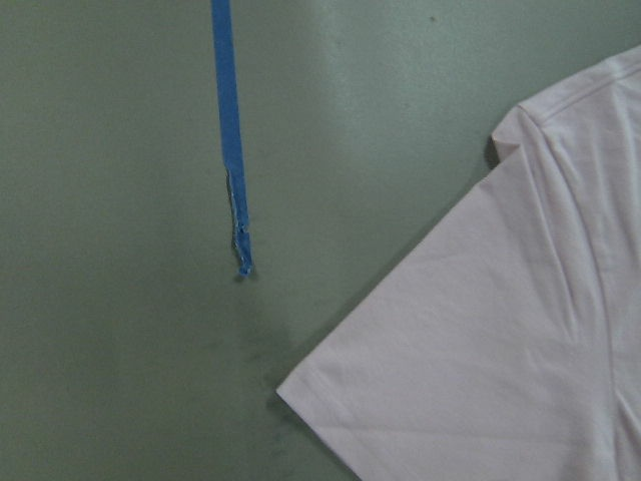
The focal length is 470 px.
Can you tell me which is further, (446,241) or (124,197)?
(446,241)

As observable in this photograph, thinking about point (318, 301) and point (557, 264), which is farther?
point (557, 264)

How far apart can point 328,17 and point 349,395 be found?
0.667 ft

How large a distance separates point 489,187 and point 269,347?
0.15m

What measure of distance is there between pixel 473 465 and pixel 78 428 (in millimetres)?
187

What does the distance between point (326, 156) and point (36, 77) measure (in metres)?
0.15

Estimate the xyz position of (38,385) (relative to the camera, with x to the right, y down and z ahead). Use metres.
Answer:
(-0.126, 0.063, 0.206)

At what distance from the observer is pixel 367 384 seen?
230mm

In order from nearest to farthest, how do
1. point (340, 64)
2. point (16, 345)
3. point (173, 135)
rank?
1. point (16, 345)
2. point (173, 135)
3. point (340, 64)

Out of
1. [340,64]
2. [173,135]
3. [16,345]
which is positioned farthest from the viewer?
[340,64]

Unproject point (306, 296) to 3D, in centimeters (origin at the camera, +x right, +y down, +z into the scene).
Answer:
(-0.7, 2.6, 23.3)

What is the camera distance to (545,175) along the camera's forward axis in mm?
265

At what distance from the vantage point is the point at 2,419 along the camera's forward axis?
0.662 feet

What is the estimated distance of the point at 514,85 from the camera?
27.3 cm

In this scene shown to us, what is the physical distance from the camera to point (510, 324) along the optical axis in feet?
0.81

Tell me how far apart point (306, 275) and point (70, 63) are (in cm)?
15.9

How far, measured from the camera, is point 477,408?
0.775ft

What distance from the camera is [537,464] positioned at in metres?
0.23

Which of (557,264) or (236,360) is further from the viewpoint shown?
(557,264)

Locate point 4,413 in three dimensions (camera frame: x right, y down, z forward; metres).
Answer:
(-0.138, 0.074, 0.202)

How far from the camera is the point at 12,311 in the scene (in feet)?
0.69

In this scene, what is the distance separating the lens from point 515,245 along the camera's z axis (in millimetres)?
255

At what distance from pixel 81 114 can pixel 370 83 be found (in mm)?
150
